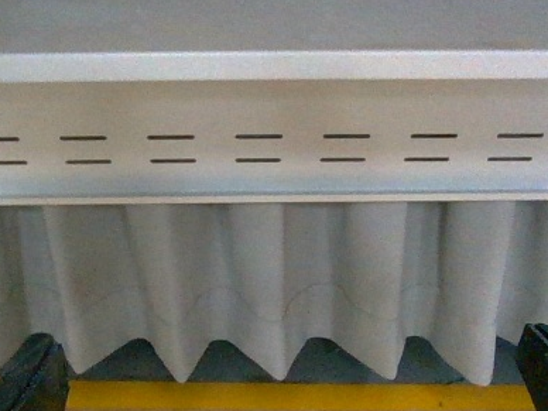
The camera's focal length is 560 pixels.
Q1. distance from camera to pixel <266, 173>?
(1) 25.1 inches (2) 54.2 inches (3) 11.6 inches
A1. (1)

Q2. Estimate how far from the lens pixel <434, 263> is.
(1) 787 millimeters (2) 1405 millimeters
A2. (1)

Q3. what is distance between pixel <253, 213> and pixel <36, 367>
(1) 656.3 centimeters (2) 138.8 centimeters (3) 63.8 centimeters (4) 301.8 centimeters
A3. (3)

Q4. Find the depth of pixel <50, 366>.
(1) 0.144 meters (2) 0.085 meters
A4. (2)

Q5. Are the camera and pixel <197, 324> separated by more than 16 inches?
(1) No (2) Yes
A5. (2)

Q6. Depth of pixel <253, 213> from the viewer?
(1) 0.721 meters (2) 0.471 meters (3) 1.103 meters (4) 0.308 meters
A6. (1)

